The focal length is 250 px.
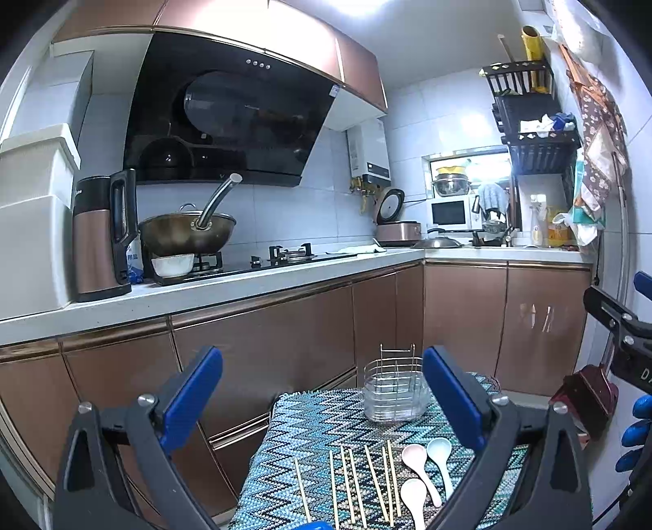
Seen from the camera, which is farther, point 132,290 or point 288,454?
point 132,290

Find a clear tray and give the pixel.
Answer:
(394, 391)

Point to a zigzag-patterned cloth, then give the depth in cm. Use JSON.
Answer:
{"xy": [318, 424], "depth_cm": 50.0}

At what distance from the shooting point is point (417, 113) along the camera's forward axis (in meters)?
1.598

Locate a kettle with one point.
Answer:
[102,237]

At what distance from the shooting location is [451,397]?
86 mm

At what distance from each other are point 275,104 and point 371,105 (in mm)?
645

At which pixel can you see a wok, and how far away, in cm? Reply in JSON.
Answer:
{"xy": [188, 232], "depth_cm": 59.6}

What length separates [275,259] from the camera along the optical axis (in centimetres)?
89.0

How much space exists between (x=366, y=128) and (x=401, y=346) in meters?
1.454

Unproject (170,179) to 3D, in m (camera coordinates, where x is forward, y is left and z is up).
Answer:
(0.822, 0.613, 0.385)

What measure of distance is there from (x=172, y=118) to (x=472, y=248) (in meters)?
1.365

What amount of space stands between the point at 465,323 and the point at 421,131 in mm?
1465

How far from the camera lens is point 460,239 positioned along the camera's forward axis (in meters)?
1.514

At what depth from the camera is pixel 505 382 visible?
0.935 meters

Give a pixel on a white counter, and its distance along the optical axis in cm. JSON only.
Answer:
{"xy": [228, 285], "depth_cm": 51.3}

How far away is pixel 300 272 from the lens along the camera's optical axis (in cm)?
65.0

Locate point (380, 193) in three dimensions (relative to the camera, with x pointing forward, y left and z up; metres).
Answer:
(1.760, -0.427, 0.605)

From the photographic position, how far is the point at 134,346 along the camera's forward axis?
370mm

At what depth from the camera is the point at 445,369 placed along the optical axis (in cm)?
9.6

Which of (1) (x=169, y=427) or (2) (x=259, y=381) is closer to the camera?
(1) (x=169, y=427)

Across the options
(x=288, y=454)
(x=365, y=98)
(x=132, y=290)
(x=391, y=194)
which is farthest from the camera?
(x=391, y=194)
